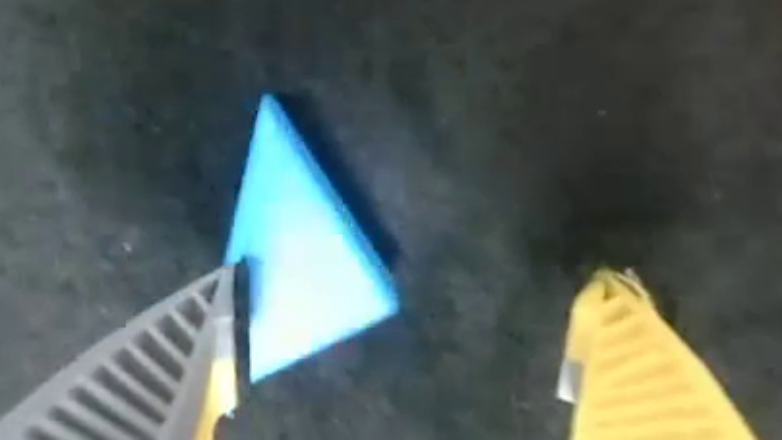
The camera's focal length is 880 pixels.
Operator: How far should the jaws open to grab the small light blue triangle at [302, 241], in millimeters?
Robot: 19 mm.
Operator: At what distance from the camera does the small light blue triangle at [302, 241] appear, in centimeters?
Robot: 12.0 cm.
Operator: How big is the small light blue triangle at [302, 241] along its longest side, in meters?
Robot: 0.038 m.
